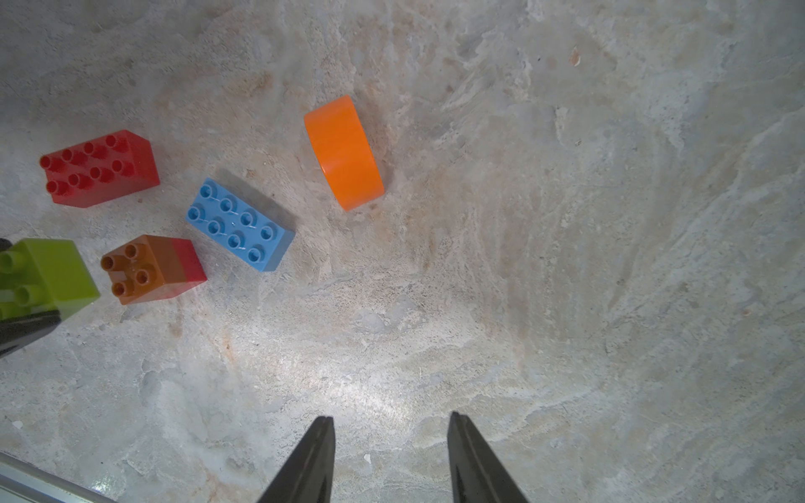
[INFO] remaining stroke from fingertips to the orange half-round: 4.6 inches
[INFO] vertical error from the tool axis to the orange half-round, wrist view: 2.9 inches up
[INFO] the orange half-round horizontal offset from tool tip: 1.3 inches to the left
